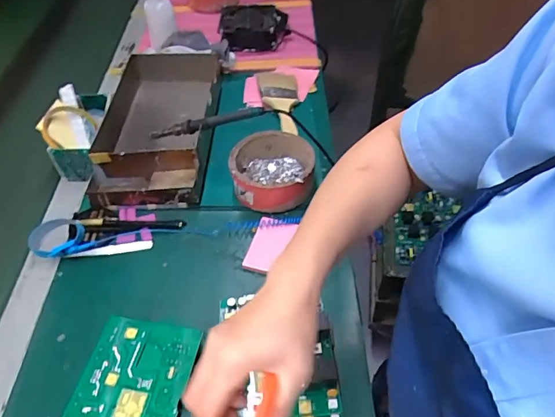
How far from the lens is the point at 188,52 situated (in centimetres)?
81.4

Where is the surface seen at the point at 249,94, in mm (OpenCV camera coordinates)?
(-54, -215, 832)

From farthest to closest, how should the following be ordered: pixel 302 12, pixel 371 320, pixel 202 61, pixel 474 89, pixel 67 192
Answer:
pixel 371 320
pixel 302 12
pixel 202 61
pixel 67 192
pixel 474 89

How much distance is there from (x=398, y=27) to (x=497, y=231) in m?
0.988

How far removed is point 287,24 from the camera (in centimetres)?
100.4

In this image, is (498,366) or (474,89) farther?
(474,89)

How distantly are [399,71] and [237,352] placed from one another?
1081 mm

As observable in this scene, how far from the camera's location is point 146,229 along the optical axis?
60.7 cm

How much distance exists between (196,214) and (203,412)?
39.4cm

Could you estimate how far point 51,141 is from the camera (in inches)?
25.37

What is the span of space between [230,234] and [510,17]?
975mm

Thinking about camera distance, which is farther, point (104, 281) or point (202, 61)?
point (202, 61)

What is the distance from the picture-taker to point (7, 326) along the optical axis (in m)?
0.525

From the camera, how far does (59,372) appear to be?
48.9 centimetres

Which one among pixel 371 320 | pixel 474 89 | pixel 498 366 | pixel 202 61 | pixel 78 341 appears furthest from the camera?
pixel 371 320

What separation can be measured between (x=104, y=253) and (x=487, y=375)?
49.9cm

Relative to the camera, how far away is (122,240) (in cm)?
59.2

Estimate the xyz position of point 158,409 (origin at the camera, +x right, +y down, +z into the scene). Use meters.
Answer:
(-0.121, 0.204, 0.434)

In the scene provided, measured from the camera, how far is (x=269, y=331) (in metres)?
0.272

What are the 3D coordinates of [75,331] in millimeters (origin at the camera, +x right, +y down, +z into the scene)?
(-246, 150, 520)

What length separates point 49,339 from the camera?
0.510m

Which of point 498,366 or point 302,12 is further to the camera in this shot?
point 302,12

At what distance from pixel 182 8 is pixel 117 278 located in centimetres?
76.8
